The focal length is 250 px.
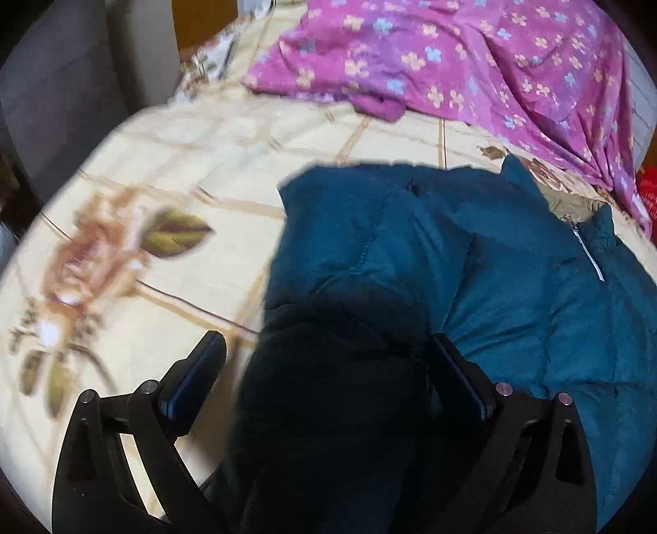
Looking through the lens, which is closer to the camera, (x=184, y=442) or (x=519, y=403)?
(x=519, y=403)

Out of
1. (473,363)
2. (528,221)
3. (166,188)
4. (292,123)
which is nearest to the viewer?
(473,363)

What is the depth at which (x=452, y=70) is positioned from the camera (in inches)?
12.88

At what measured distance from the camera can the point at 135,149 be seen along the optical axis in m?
0.27

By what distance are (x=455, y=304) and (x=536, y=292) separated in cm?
4.9

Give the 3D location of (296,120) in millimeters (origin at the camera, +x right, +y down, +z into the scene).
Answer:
(-38, -193, 288)

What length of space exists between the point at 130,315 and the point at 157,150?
255 mm

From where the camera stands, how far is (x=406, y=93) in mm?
333

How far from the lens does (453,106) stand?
14.08 inches

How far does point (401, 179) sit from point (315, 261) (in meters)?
0.11

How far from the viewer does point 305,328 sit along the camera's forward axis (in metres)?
0.09

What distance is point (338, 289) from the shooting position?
0.09 metres

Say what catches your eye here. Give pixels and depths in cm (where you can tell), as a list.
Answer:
- bed [185,156]: 25.3 cm
- grey cabinet [53,82]
- teal quilted puffer jacket [513,288]: 10.1 cm

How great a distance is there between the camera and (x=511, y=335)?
9.5cm

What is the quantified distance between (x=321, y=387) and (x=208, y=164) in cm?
25.3

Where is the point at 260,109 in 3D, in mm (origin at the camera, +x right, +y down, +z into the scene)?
(-102, -249, 331)

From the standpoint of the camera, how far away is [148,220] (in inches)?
7.49
